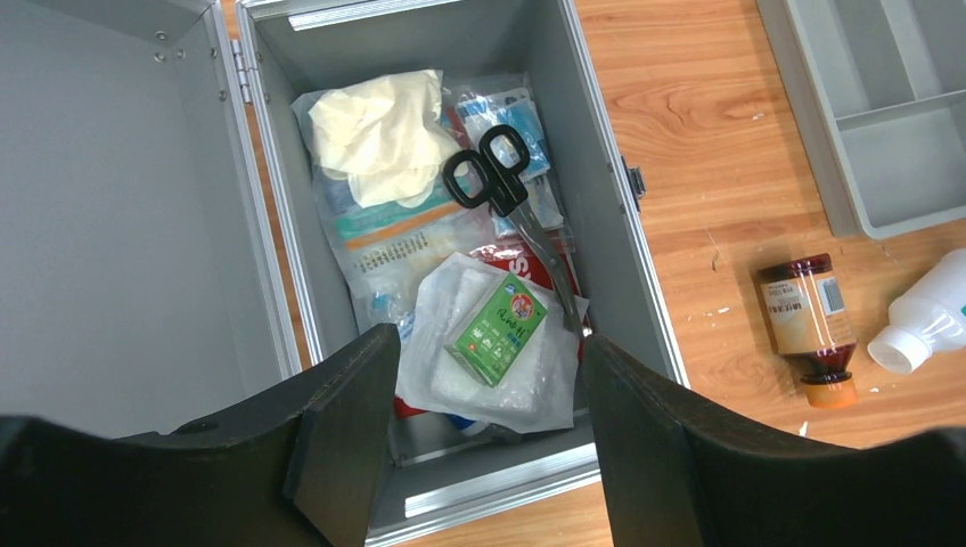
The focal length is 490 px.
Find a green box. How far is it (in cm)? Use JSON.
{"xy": [498, 328], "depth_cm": 26.9}
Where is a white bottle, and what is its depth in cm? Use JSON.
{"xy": [924, 313], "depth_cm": 32.4}
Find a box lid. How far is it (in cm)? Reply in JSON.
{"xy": [114, 217], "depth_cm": 20.1}
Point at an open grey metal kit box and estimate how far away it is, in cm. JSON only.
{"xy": [628, 285], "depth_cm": 25.0}
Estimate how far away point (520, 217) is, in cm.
30.6
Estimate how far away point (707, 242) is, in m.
0.356
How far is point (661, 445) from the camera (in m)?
0.080
